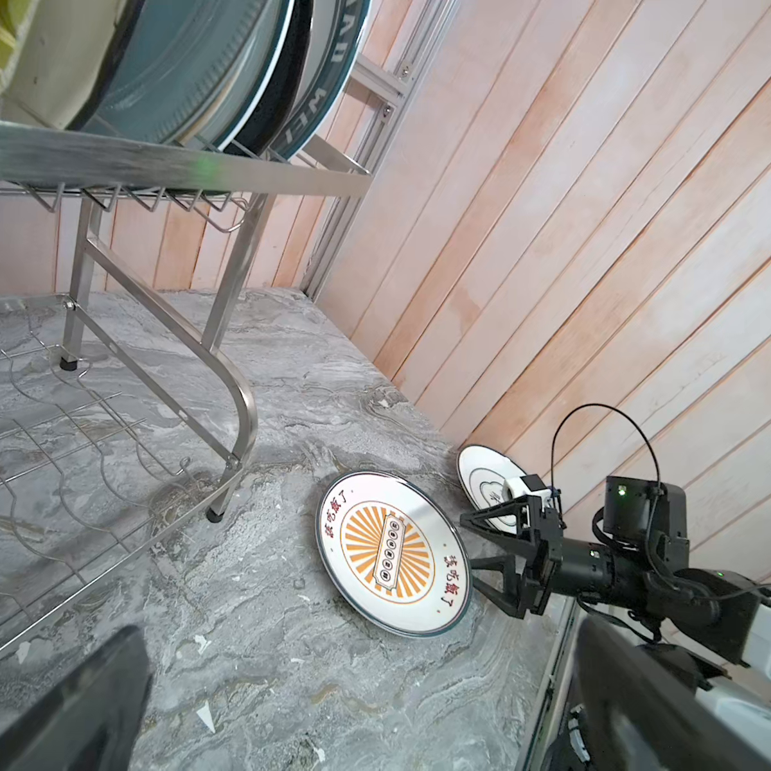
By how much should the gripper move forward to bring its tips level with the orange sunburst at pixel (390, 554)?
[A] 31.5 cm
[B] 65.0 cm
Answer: [A] 31.5 cm
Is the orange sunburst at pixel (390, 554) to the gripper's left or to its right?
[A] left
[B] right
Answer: [B] right
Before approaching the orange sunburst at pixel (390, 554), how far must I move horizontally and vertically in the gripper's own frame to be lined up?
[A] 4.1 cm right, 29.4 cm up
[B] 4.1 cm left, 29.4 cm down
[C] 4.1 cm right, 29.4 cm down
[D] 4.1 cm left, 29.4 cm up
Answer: [C] 4.1 cm right, 29.4 cm down
